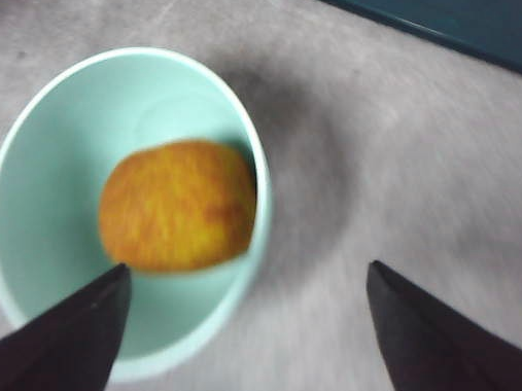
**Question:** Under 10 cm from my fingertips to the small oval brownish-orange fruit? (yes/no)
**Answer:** Yes.

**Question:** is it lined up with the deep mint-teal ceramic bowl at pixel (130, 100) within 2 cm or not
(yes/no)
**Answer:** No.

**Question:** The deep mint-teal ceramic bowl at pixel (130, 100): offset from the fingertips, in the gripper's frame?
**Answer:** Left 5.4 cm, then up 2.4 cm, then forward 10.4 cm.

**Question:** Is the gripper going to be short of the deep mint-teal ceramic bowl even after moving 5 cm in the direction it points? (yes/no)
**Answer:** Yes.

